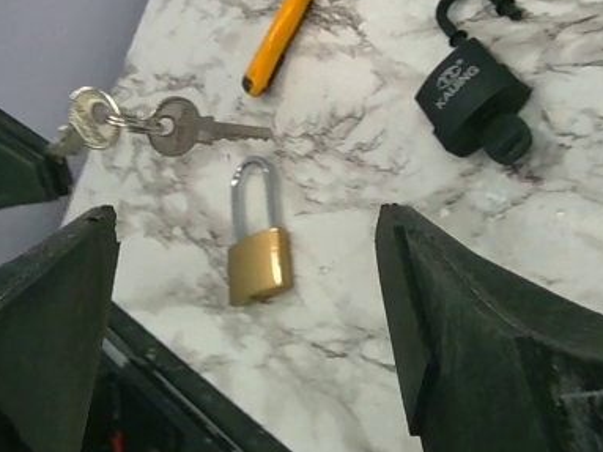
<question>Were the wrist camera rolled upside down about its lens axis, would the black padlock at pixel x=474, y=98 show up to the right or left of the brass padlock at pixel x=260, y=262?
(A) left (B) right</question>
<answer>A</answer>
<question>If this photo were flipped left-to-right, would the black padlock at pixel x=474, y=98 appear to the right or left of the brass padlock at pixel x=260, y=262?
(A) right (B) left</question>
<answer>B</answer>
<question>Reading the photo as a north-up map, which of the black padlock at pixel x=474, y=98 or the brass padlock at pixel x=260, y=262 would you reach first when walking in from its southern edge?
(A) the brass padlock (B) the black padlock</question>
<answer>A</answer>
